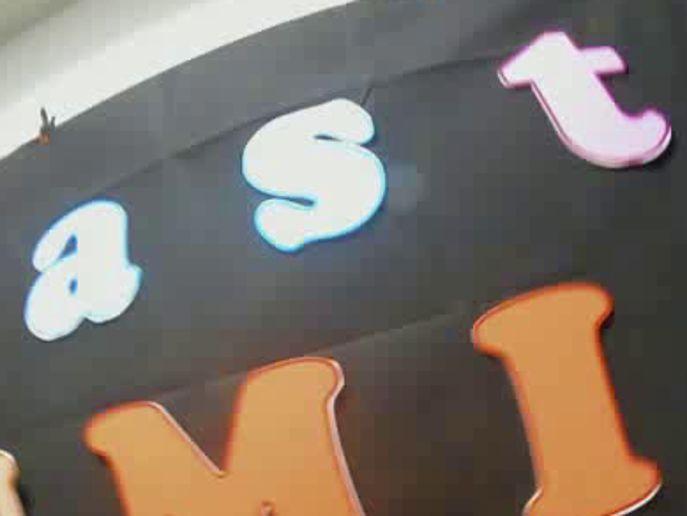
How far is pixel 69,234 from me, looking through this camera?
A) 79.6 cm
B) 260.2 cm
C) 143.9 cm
A)

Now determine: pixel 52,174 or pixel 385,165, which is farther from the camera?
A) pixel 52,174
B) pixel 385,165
A)

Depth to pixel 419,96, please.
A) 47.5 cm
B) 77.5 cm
B)

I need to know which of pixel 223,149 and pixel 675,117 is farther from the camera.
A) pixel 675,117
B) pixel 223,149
B)

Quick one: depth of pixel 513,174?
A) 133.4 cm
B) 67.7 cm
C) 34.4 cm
B)

